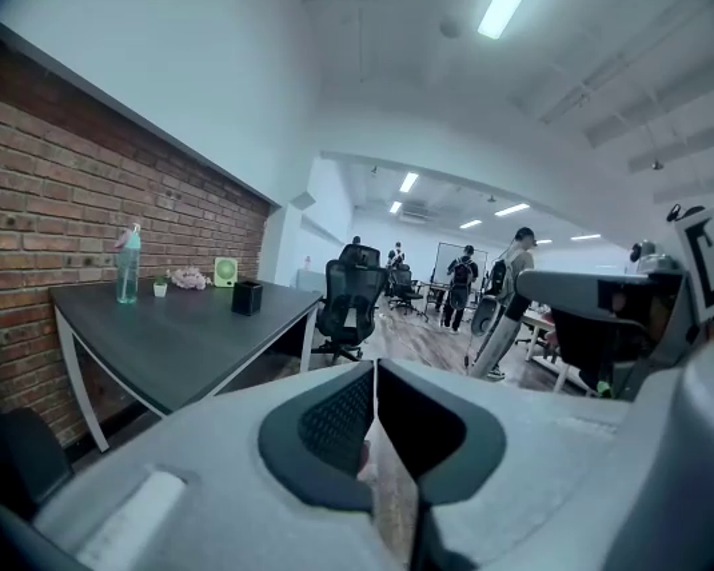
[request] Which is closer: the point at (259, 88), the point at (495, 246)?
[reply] the point at (259, 88)
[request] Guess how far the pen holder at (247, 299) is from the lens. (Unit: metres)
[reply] 0.76m
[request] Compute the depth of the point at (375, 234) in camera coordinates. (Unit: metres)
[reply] 5.01m
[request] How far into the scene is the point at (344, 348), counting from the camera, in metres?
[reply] 2.15m
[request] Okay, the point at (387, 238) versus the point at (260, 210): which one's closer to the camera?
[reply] the point at (260, 210)
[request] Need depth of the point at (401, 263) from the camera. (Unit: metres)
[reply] 4.76m
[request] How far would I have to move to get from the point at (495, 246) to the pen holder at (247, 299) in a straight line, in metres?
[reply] 5.78m
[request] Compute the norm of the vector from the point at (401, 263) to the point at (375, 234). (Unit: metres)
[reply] 1.02m
